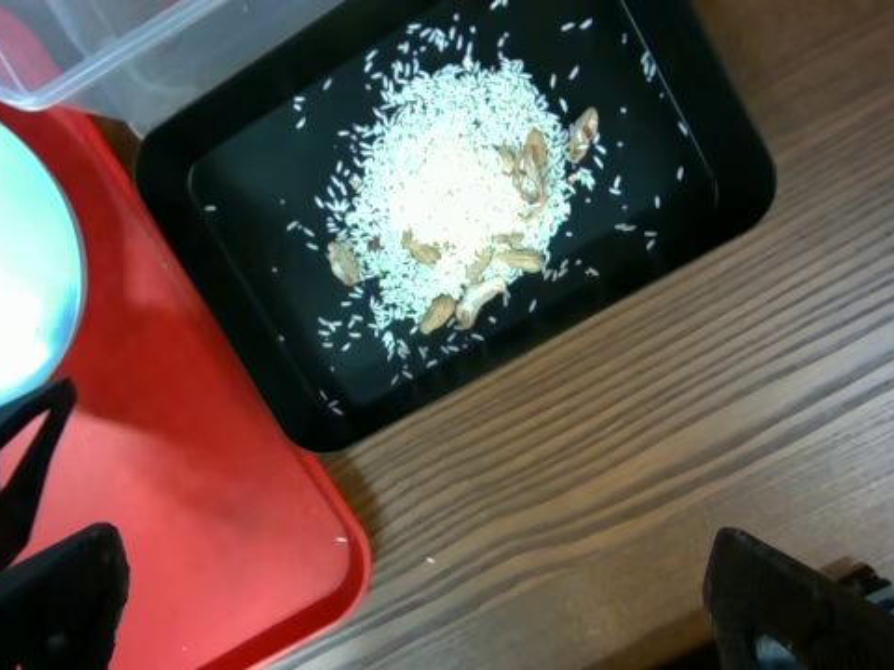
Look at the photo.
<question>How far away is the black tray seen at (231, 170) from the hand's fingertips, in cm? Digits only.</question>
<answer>28.8</answer>
